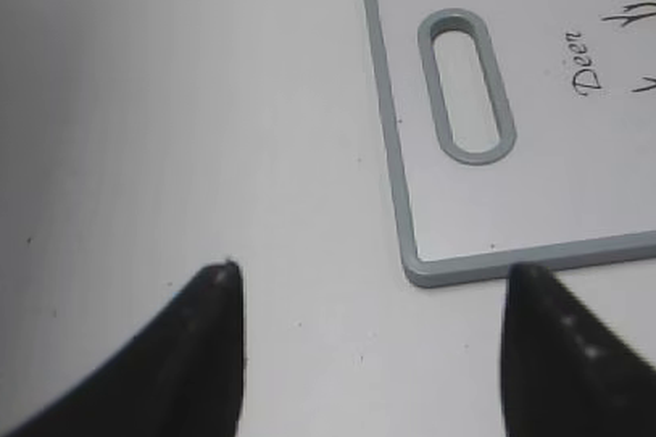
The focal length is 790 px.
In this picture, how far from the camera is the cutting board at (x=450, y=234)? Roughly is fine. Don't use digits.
thirty-seven centimetres
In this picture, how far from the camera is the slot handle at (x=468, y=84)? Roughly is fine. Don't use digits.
forty-three centimetres
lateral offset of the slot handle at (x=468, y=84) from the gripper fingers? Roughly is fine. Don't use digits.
right six centimetres
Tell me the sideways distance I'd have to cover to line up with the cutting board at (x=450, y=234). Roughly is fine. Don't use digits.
right four centimetres
